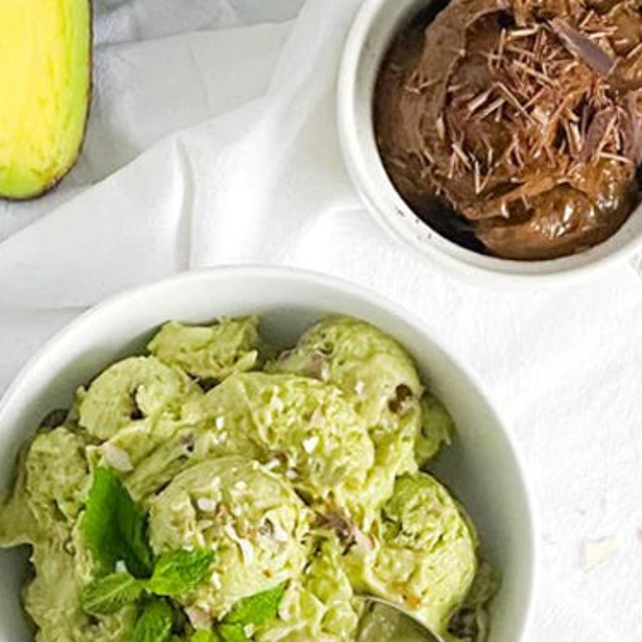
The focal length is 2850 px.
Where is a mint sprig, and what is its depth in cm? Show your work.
Location: (160, 582)
Opposite edges: (81, 603), (213, 560)
Span in pixels = √((213 - 81)² + (603 - 560)²) = 139 px
True span ≈ 3.4 cm
Depth = focal length × true span / span in pixels = 2850 × 3.4 / 139 = 69.7 cm
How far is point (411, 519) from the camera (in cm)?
74.1
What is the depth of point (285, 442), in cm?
73.0
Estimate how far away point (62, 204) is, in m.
0.82
